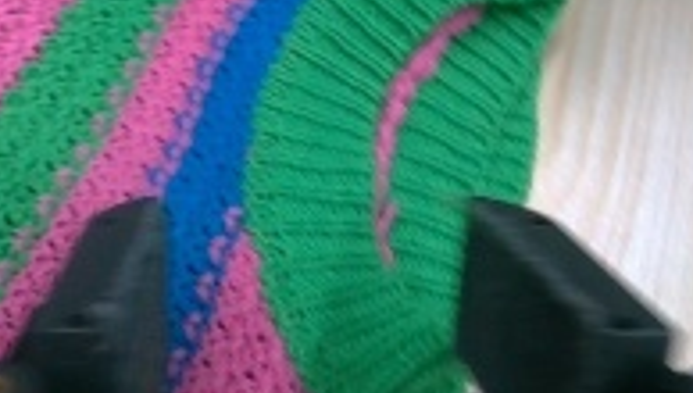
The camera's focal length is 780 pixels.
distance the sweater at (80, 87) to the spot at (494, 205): 7.1 cm.
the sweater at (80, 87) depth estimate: 12.6 cm.
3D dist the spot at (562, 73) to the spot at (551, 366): 11.1 cm.
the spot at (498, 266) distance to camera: 9.0 cm.
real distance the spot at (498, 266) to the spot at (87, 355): 4.7 cm.
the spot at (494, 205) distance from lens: 9.9 cm.
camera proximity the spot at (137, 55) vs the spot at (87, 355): The spot at (87, 355).
